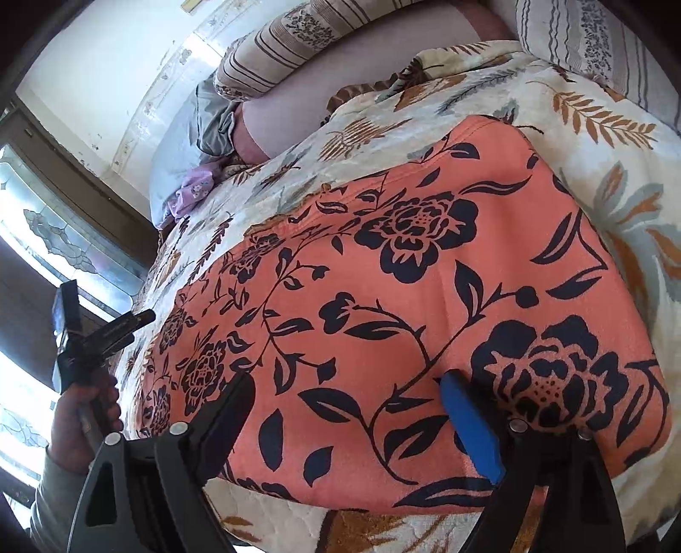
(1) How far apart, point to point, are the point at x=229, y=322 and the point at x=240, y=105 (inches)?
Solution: 27.4 in
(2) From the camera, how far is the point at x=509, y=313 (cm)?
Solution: 9.1 cm
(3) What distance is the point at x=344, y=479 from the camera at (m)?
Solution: 0.094 m
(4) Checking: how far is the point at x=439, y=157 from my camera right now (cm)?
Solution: 18.0 cm
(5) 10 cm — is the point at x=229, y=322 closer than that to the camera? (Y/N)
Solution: N
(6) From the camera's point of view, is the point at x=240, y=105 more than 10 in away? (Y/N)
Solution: Y
